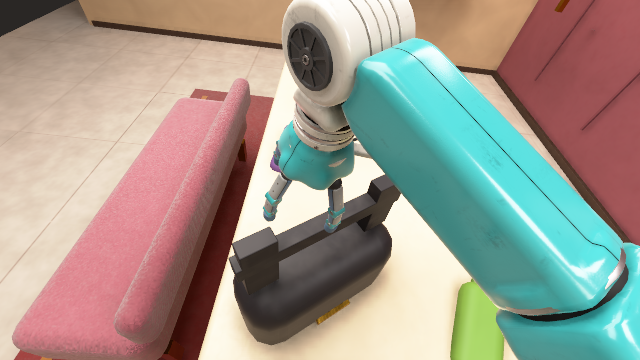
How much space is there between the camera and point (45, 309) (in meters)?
0.85

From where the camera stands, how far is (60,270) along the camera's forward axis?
3.069 feet

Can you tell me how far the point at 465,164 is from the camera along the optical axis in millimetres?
138

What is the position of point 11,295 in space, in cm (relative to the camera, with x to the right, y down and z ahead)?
(-146.5, 54.8, 130.9)

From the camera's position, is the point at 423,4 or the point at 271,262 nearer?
the point at 271,262

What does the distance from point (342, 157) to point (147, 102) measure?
2690mm

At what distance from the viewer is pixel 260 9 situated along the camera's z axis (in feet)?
9.96

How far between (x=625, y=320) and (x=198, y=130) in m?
1.59

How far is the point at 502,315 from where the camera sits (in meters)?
0.17

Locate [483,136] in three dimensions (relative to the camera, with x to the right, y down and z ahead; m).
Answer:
(0.087, -0.023, 0.146)

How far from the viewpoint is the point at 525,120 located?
280.7 centimetres

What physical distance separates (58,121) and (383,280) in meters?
2.69

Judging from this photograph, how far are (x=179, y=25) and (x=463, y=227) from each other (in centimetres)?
394.0

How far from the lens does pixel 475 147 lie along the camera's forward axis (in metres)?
0.14

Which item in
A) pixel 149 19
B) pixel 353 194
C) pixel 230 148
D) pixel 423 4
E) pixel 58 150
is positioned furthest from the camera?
pixel 149 19

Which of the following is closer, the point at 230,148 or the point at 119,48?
the point at 230,148

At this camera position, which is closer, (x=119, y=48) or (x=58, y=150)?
(x=58, y=150)

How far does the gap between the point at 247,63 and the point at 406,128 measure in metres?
3.24

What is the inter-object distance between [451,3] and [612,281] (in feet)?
11.80

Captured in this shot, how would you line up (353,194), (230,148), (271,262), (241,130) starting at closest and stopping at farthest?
(271,262) < (353,194) < (230,148) < (241,130)

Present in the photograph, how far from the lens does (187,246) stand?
93.2 cm

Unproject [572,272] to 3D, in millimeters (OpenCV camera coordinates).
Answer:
(117, 43, 128)

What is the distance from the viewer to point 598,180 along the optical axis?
207.5 cm
